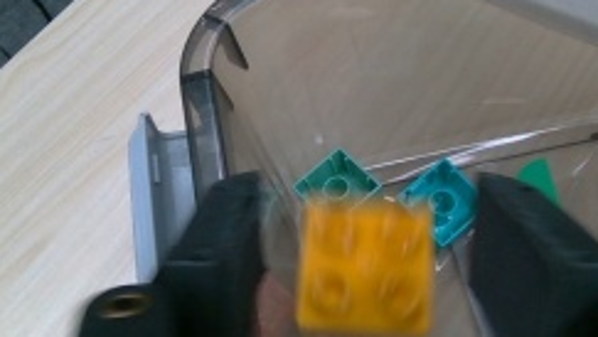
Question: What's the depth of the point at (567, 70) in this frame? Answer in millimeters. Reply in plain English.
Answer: Seen from the camera, the point at (567, 70) lies at a depth of 253mm.

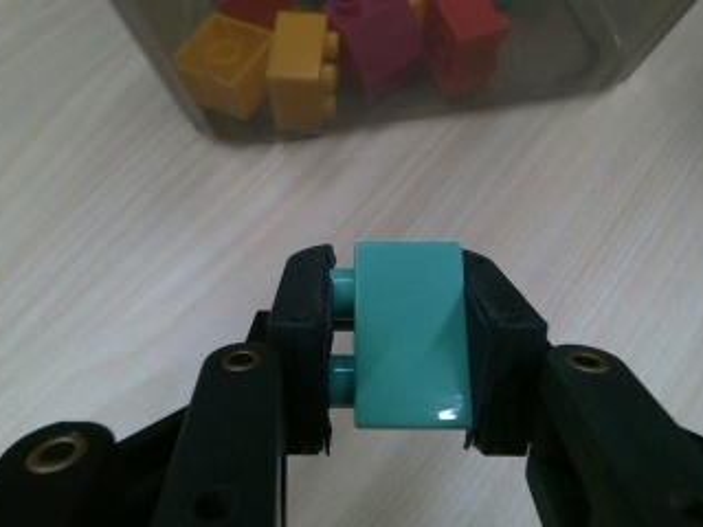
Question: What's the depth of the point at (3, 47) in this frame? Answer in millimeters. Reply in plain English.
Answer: Seen from the camera, the point at (3, 47) lies at a depth of 230mm.

